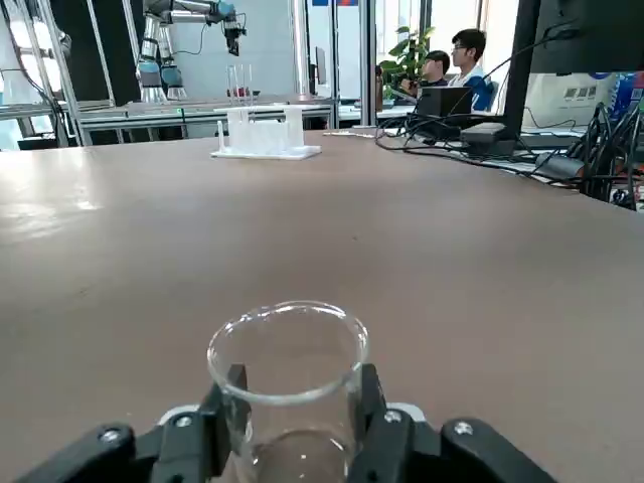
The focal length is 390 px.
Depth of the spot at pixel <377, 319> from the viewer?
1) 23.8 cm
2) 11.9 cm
1
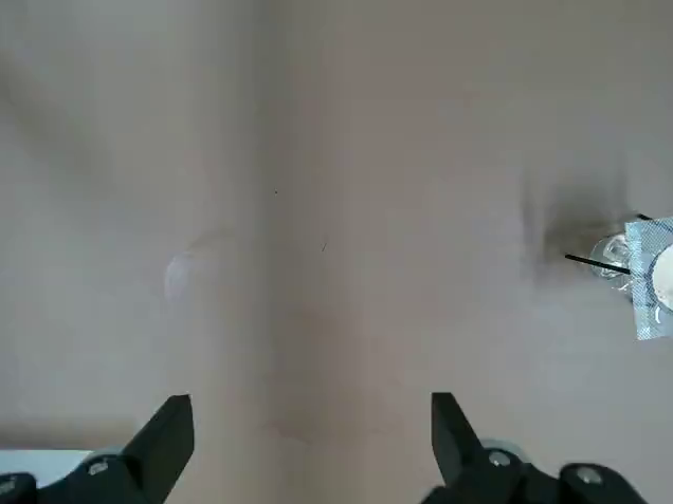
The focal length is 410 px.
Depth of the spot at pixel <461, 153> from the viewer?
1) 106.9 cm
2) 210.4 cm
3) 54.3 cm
3
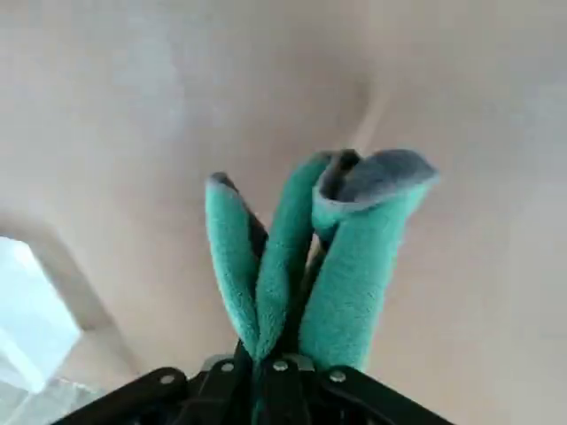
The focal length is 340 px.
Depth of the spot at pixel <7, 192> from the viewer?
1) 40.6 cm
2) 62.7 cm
1
